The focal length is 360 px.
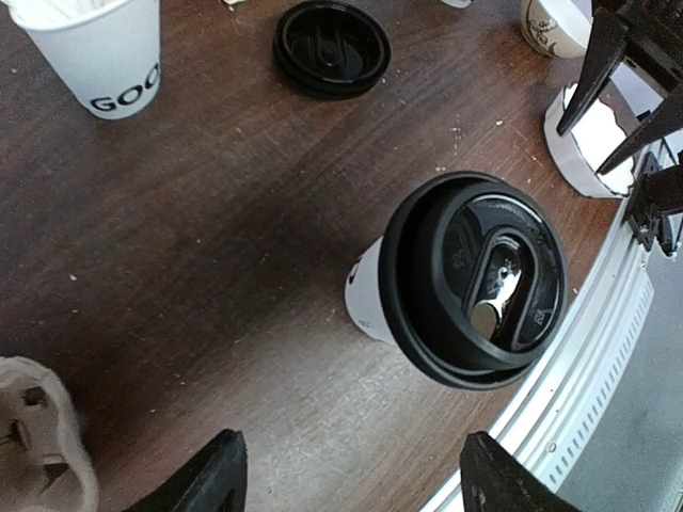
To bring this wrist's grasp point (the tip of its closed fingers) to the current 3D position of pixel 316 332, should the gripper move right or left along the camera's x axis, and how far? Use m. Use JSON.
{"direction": "left", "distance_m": 0.023}

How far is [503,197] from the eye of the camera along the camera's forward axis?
12.9 centimetres

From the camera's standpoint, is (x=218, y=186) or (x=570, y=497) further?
(x=570, y=497)

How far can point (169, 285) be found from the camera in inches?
8.01

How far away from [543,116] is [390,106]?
0.203 m

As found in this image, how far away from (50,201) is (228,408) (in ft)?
0.609

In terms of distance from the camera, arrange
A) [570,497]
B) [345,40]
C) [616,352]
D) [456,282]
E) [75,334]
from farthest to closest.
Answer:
[616,352] → [570,497] → [345,40] → [75,334] → [456,282]

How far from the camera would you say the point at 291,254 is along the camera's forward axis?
0.232 meters

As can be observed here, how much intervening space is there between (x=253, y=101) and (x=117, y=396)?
223 millimetres

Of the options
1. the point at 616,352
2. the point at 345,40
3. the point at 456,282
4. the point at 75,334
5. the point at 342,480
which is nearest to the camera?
the point at 456,282

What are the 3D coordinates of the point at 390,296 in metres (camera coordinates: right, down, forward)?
(0.013, 0.010, 0.120)

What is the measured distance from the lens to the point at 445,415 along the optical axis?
24.7 centimetres

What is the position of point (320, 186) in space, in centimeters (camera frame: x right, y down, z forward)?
(-2.1, -5.6, 24.5)

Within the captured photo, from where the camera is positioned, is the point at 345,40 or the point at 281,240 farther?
the point at 345,40

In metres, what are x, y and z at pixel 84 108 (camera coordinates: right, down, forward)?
(-0.197, -0.117, 0.198)

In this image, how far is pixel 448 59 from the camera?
1.021 ft

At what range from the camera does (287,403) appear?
8.44 inches

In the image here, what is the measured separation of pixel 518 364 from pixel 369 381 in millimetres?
135

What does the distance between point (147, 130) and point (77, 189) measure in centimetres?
6.4

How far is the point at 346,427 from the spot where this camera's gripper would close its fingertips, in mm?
141

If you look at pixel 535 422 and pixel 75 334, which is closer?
pixel 75 334

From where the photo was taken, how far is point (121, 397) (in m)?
0.182

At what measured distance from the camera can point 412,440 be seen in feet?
0.773

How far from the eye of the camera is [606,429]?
30.3cm

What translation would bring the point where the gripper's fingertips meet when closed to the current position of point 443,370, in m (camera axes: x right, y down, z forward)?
(0.031, -0.017, 0.024)

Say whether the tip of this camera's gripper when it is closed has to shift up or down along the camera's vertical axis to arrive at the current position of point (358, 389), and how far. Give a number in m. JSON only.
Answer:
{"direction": "down", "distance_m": 0.029}

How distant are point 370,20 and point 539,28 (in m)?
0.243
